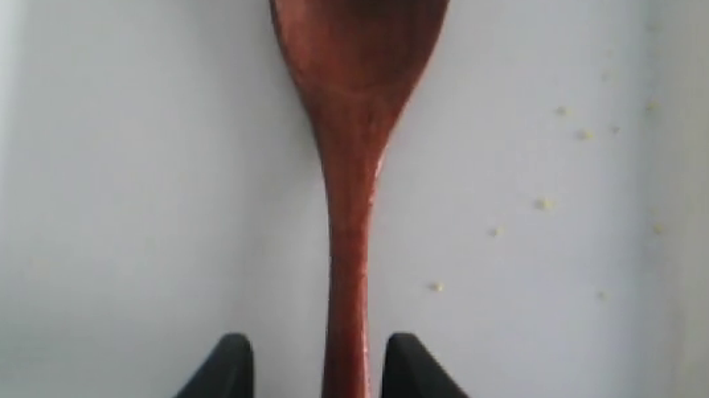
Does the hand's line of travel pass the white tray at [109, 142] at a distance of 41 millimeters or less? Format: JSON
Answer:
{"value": false}
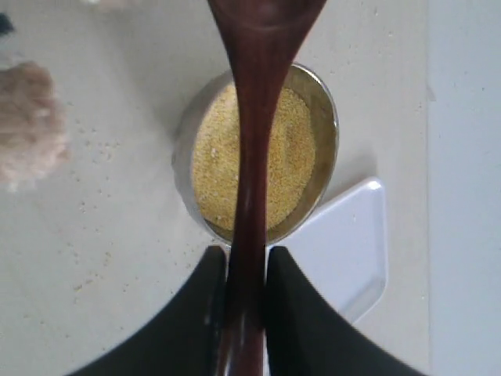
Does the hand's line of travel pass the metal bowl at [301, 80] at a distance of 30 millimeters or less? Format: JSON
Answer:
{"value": false}
